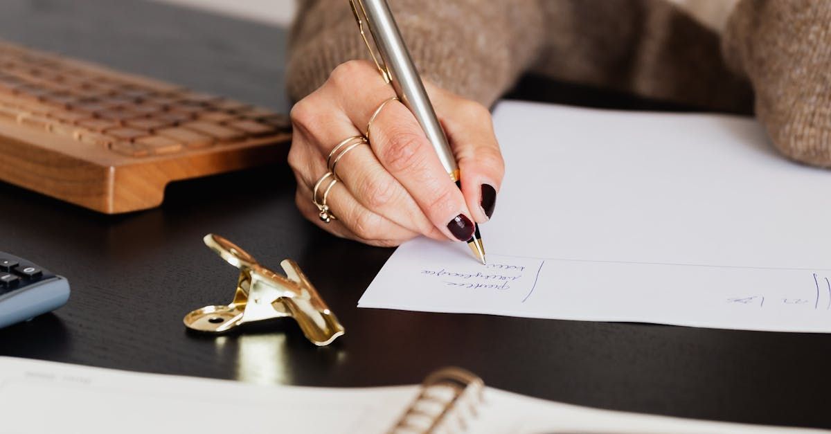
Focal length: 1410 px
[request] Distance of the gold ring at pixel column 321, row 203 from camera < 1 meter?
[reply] yes
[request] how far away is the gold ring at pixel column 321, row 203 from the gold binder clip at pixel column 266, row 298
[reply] 0.101 meters
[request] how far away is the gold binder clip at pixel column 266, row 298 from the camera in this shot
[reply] 0.516 meters
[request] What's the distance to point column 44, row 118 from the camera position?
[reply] 0.664 meters
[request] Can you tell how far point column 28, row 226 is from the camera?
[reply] 0.610 meters
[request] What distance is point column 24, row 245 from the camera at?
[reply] 0.589 meters
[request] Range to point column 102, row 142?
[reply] 0.639 meters
